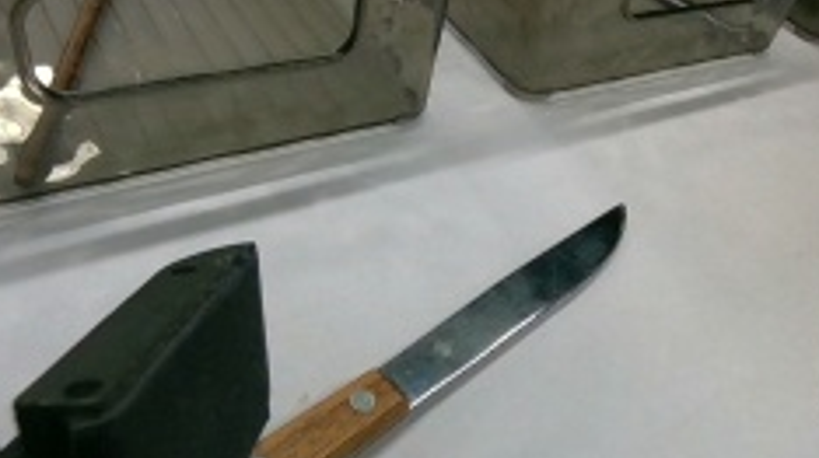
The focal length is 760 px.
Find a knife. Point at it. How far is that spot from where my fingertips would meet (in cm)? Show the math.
Where the fingertips would meet: pixel (554, 281), depth ~ 11.4 cm
Knife: pixel (348, 421), depth ~ 16.3 cm
Forward = object depth - fingertip depth = 16.3 - 11.4 = 4.9 cm
Right of the fingertips ~ -4.0 cm
Down from the fingertips ~ 3.3 cm
Total distance = sqrt(forward**2 + right**2 + down**2) = sqrt(4.9**2 + (-4.0)**2 + 3.3**2) = 7.1 cm
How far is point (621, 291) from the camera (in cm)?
22.2
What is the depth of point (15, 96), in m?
0.174
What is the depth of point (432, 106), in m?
0.268
